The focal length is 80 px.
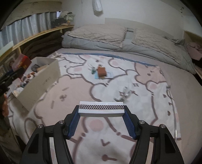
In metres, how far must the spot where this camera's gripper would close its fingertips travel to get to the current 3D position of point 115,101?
0.17

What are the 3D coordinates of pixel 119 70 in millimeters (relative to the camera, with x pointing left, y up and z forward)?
(-109, 99, 455)

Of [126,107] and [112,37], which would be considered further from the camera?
[112,37]

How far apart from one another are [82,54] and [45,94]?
0.45 meters

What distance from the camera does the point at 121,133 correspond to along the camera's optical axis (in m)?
0.20

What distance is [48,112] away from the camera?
0.24 metres

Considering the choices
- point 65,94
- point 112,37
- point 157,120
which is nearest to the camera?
point 157,120

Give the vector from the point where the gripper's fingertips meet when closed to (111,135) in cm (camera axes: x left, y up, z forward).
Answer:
(-2.9, -11.1, 7.1)

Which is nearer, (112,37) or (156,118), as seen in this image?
(156,118)

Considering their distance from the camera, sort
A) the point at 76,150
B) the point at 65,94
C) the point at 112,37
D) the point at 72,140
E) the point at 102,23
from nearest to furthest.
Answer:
the point at 76,150, the point at 72,140, the point at 65,94, the point at 112,37, the point at 102,23

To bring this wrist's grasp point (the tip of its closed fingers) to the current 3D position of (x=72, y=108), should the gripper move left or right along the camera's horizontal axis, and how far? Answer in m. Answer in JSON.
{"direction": "left", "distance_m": 0.108}

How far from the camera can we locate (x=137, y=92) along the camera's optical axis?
0.33m

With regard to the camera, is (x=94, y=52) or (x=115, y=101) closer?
(x=115, y=101)

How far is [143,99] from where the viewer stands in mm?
296

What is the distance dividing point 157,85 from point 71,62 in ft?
1.96

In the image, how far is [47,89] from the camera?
1.099 ft

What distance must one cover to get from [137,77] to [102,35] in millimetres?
664

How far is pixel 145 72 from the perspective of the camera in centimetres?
45.3

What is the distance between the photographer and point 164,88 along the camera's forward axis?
0.33 m

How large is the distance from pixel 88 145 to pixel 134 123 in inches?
6.97

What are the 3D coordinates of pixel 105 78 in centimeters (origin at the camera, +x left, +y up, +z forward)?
(-2.0, 4.2, 39.8)

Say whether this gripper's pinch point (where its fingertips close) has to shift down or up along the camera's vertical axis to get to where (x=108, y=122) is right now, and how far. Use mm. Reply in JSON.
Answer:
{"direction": "down", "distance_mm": 79}

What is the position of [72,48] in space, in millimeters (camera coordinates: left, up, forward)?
(358, 464, 824)

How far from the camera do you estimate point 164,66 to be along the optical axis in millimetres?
564

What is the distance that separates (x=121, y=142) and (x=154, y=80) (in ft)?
1.25

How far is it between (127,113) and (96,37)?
89.7 cm

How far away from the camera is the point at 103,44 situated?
755 mm
